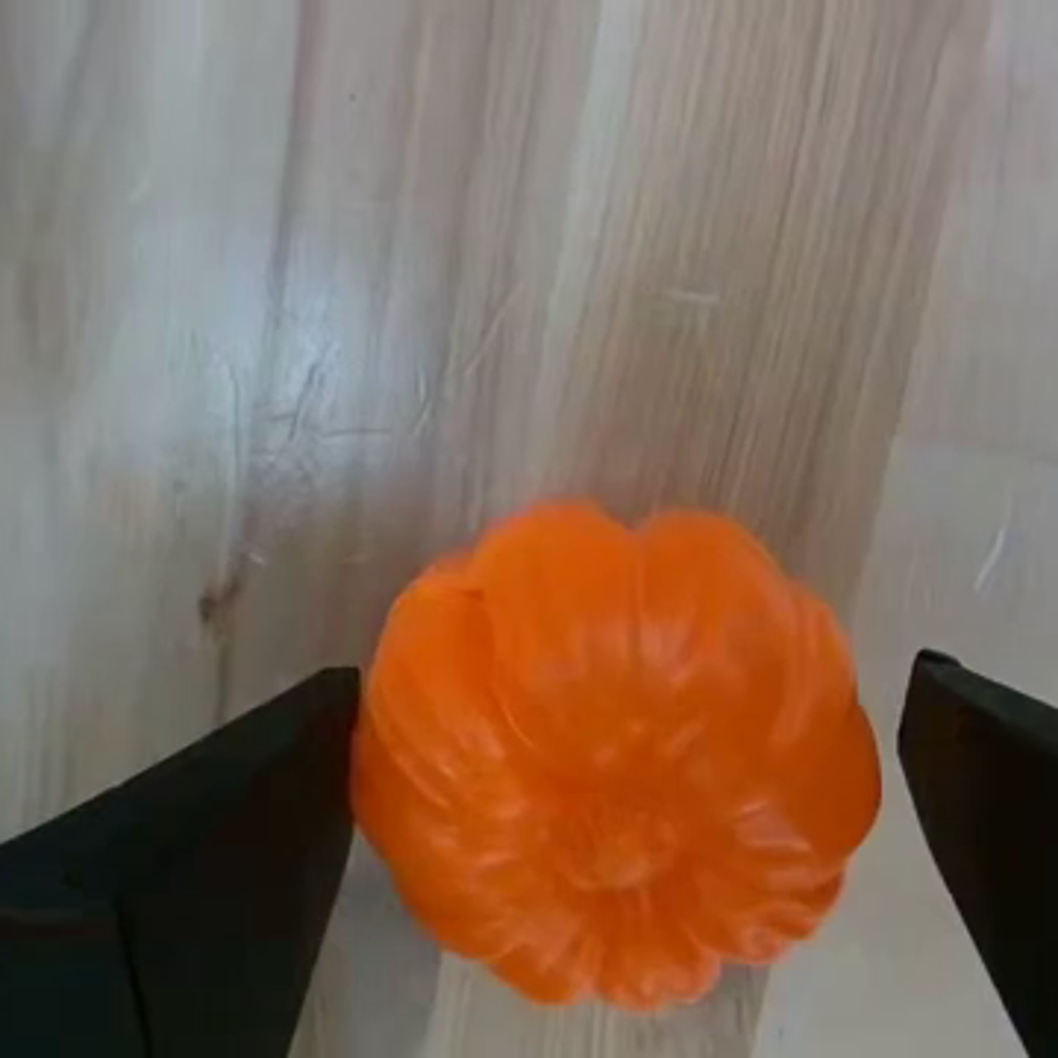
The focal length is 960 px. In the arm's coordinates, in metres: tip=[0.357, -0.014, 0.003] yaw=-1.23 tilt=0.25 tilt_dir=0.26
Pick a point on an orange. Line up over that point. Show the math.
Orange: pixel (612, 747)
Where the gripper would land: (626, 704)
Gap right in the picture ≈ -0.005 m
Gap up in the picture ≈ 0.005 m, ignoring height (the point only appears below the landing spot because of the viewpoint)
Picture right, in the arm's axes = (cos(yaw), sin(yaw)) = (cos(-1.23), sin(-1.23)) = (0.334, -0.942)
Picture up, in the arm's axes = (-sin(yaw), cos(yaw)) = (0.942, 0.334)
Move = gap right × picture right + gap up × picture up = -0.005 × (0.334, -0.942) + 0.005 × (0.942, 0.334) = (0.003, 0.006) m
New position = tip + move = (0.357, -0.014) + (0.003, 0.006) = (0.360, -0.008) m
Distance to move = √(0.003² + 0.006²) = 0.007 m
Lined up before the move (within 0.02 m)? 0.007 < 0.02, so yes
